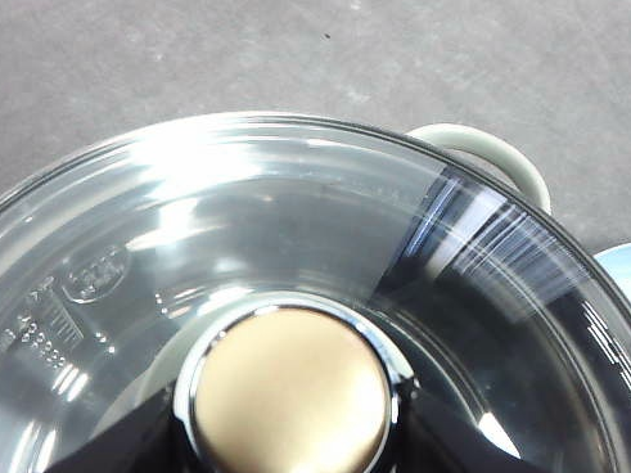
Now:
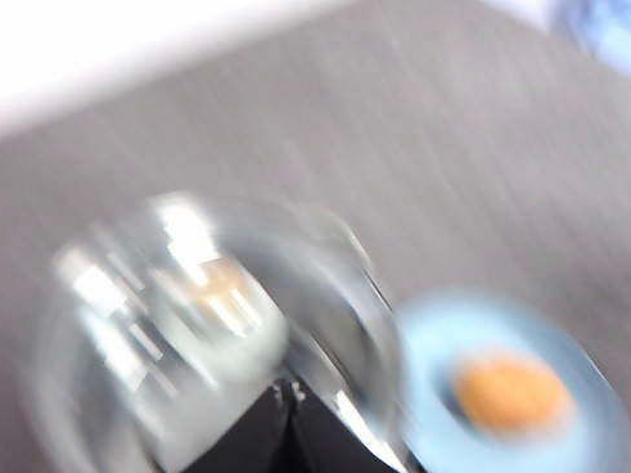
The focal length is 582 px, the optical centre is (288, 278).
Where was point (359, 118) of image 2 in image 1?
out of view
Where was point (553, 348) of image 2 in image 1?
out of view
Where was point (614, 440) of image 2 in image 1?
out of view
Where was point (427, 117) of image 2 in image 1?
out of view
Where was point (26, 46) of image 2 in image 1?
out of view
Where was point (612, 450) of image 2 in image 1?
out of view
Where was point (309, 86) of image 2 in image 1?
out of view
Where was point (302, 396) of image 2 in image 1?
on the gripper
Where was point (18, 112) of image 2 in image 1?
out of view
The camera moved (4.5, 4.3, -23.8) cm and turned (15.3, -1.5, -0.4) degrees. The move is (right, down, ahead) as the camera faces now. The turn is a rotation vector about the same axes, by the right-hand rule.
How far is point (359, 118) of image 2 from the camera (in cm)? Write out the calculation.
Same point in image 1: out of view, so can't triangulate
Estimated depth ~ 82.9 cm
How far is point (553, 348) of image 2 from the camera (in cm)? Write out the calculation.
Same point in image 1: out of view, so can't triangulate
Estimated depth ~ 55.9 cm
